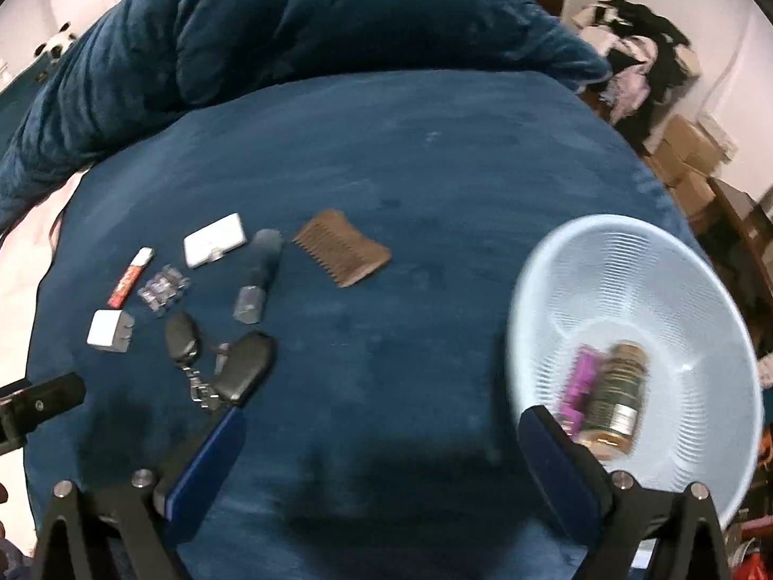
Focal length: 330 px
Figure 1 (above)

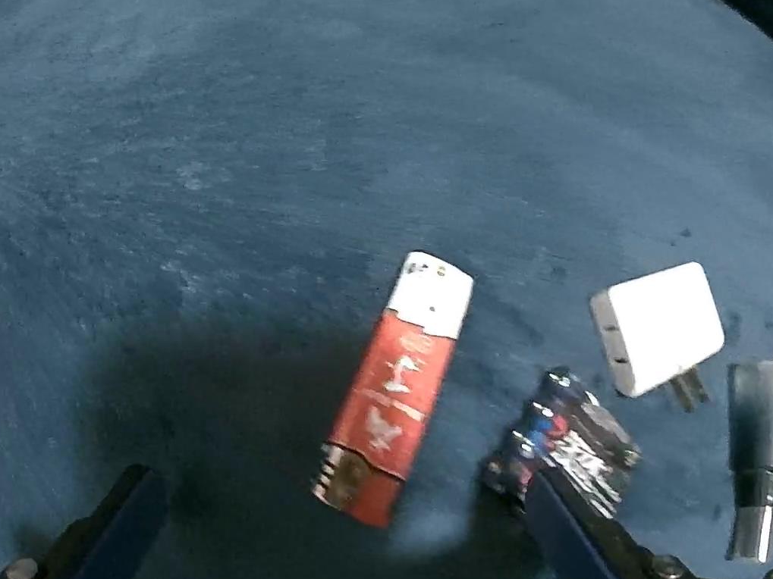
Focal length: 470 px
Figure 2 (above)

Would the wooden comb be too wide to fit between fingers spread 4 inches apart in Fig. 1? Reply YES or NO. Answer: NO
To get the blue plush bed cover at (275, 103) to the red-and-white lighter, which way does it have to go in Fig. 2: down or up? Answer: down
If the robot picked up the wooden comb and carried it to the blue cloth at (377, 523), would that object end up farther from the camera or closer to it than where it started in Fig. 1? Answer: closer
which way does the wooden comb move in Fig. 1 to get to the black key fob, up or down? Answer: down
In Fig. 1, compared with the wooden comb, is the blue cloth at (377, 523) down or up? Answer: down
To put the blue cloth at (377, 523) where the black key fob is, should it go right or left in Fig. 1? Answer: left
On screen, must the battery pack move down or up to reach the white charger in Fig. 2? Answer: up
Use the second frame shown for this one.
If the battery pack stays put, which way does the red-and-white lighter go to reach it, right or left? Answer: right
